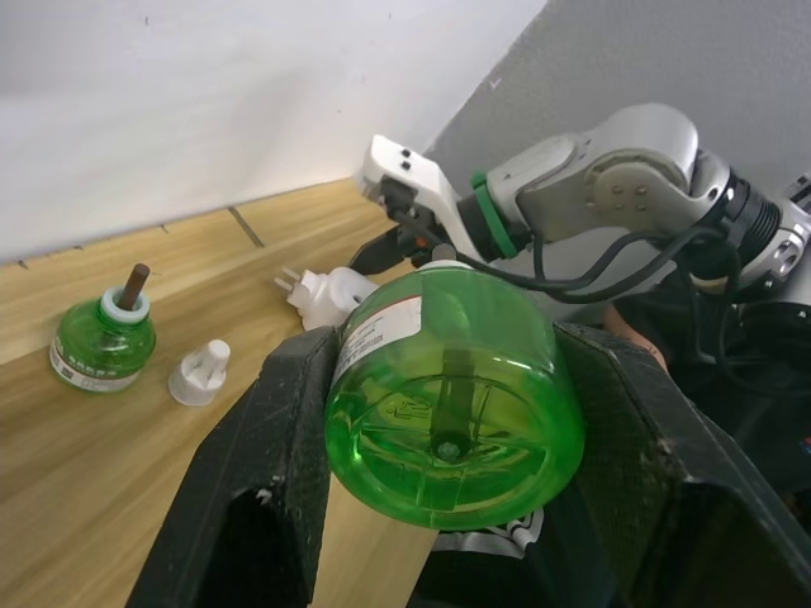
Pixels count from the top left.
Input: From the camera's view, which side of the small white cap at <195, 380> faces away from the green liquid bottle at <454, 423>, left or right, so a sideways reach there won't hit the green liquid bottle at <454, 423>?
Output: Left.
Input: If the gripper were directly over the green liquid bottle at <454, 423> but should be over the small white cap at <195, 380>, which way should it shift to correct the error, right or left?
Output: Left.
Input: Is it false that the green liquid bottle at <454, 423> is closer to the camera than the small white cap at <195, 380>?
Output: No.
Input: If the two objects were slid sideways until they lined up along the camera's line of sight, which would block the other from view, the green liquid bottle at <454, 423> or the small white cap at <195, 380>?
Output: The green liquid bottle.
